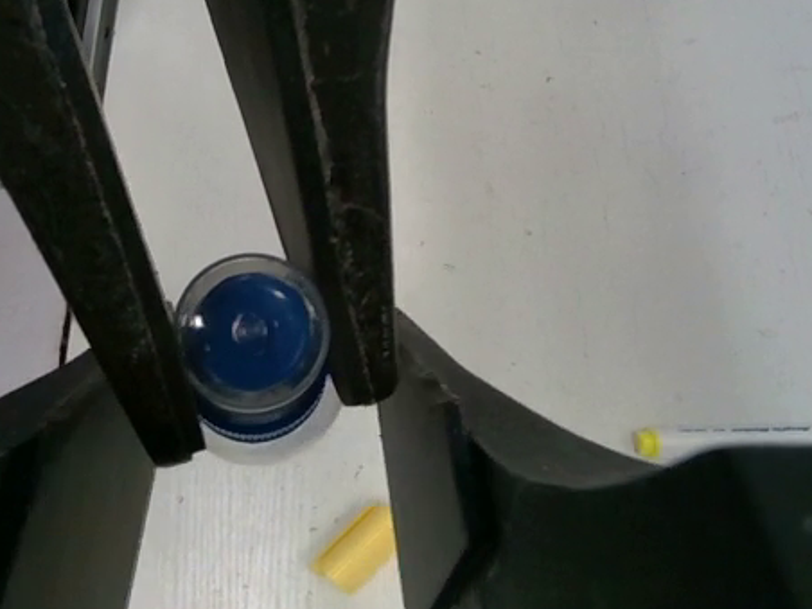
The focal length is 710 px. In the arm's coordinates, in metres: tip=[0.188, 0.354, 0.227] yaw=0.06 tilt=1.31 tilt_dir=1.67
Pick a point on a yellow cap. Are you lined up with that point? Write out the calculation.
Yellow cap: at (361, 548)
Spot straight below the gripper: (274, 322)
Gap right in the picture: about 0.008 m
Gap up in the picture: about -0.043 m
Picture right, in the arm's axes = (cos(yaw), sin(yaw)) = (cos(0.06), sin(0.06)) = (0.998, 0.060)
Picture up, in the arm's axes = (-sin(yaw), cos(yaw)) = (-0.060, 0.998)
Move = gap right * picture right + gap up * picture up = 0.008 * (0.998, 0.060) + (-0.043) * (-0.060, 0.998) = (0.011, -0.042) m
Goal = tip + move = (0.188, 0.354) + (0.011, -0.042) = (0.199, 0.312) m
Distance to move = sqrt(0.011^2 + (-0.042)^2) = 0.043 m
Lined up (within 0.02 m)? 0.043 >= 0.02, so no
